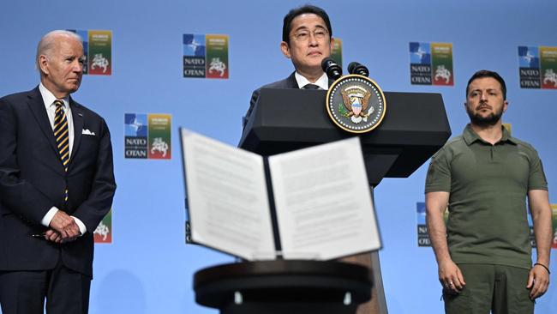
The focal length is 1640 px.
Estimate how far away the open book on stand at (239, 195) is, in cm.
303.3
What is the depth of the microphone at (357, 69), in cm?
495.3
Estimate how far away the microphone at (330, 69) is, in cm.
499.2
